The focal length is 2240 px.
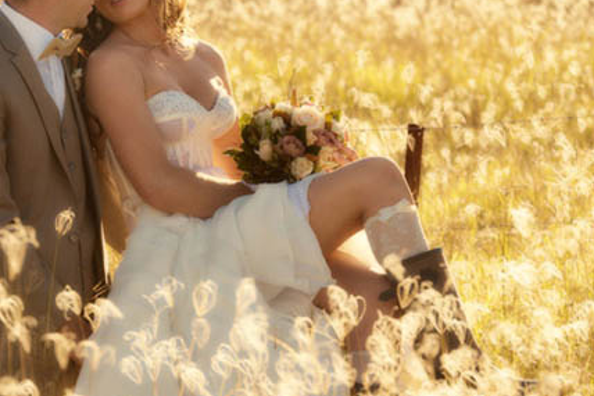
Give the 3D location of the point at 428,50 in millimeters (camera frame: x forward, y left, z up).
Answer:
(20287, -1189, 1334)

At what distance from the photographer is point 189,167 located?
8.32 m

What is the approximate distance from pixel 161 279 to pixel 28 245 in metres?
0.70

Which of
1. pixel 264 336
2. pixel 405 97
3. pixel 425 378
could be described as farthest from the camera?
pixel 405 97

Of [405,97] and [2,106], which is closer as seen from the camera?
[2,106]

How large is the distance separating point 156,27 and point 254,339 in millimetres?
3205

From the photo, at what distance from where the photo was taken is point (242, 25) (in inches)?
914

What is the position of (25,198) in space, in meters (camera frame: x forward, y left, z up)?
(6.88, 0.84, 0.00)

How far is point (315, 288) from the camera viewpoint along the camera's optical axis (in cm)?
726

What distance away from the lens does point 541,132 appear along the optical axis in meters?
11.2

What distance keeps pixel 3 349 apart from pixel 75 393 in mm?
277

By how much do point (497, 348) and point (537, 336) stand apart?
145 centimetres

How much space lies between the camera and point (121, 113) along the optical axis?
767cm

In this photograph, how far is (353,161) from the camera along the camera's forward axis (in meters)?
7.69

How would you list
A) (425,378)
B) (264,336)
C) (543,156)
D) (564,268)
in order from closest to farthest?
(425,378) < (264,336) < (564,268) < (543,156)

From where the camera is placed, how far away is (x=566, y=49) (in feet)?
61.2

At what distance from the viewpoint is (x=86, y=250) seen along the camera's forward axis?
7.16 m

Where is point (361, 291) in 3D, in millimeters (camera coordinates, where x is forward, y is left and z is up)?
(7379, -213, -307)

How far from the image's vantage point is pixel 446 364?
19.8 ft

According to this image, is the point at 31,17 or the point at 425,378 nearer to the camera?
the point at 425,378

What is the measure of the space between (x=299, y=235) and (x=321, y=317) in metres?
0.29

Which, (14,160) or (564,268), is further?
(564,268)

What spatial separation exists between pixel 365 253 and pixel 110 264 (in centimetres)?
260
